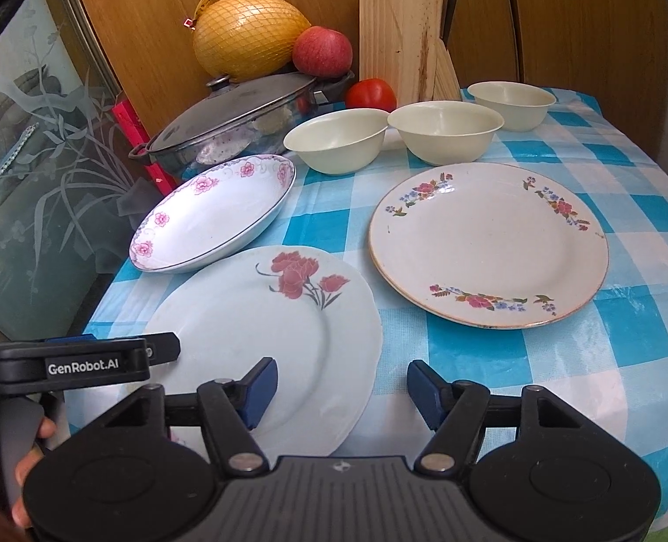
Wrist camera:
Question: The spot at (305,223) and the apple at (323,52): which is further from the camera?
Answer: The apple at (323,52) sits farther back.

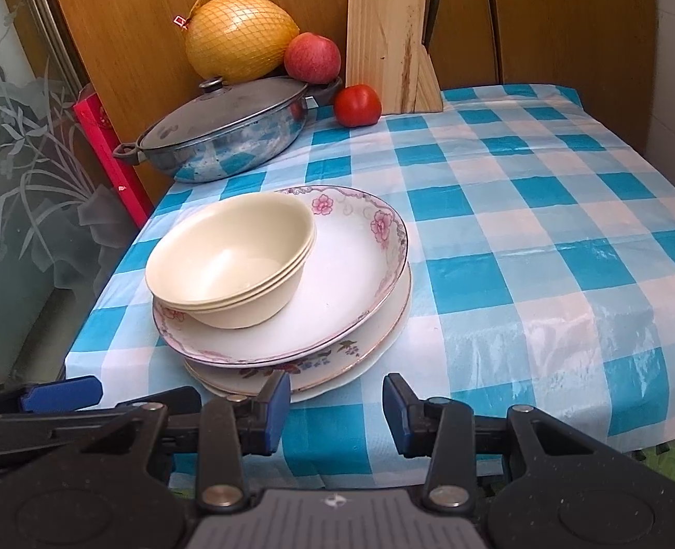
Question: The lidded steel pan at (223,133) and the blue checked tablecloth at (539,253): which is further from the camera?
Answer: The lidded steel pan sits farther back.

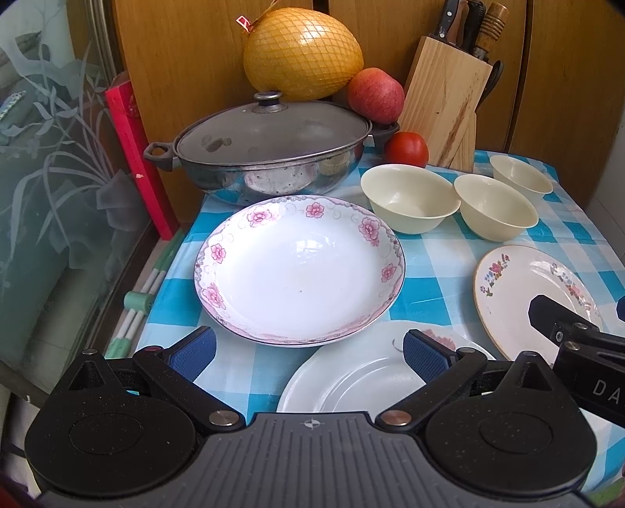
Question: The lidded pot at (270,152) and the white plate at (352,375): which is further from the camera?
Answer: The lidded pot sits farther back.

